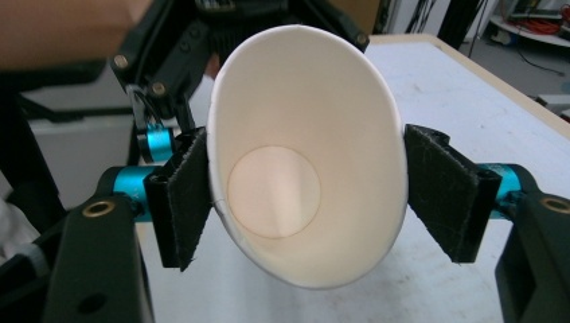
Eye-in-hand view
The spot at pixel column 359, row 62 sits 118 mm from the camera.
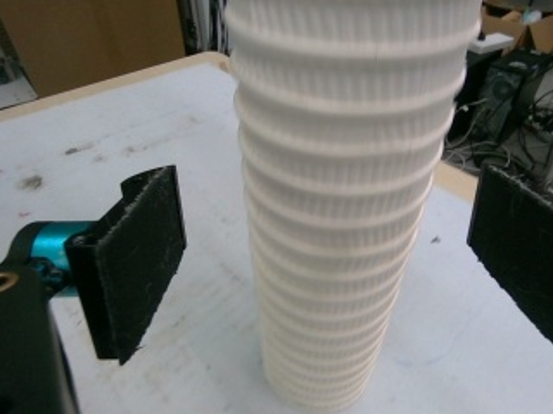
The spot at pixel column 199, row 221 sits 386 mm from the camera.
